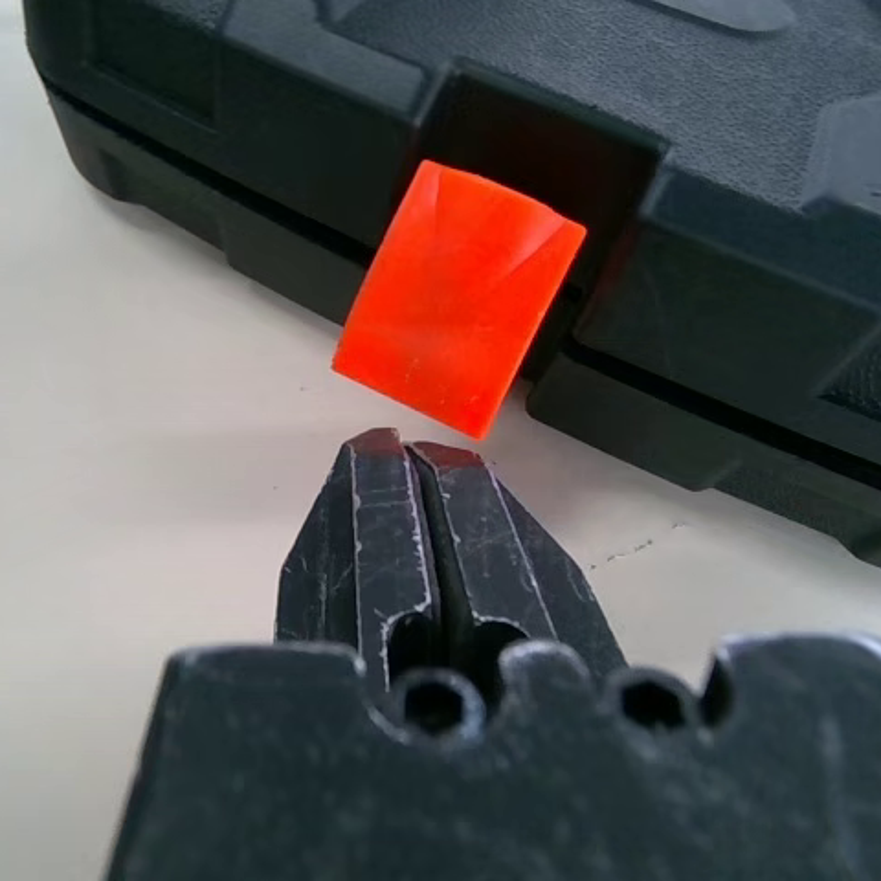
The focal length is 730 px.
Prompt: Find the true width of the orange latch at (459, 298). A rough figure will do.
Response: ~3 centimeters.

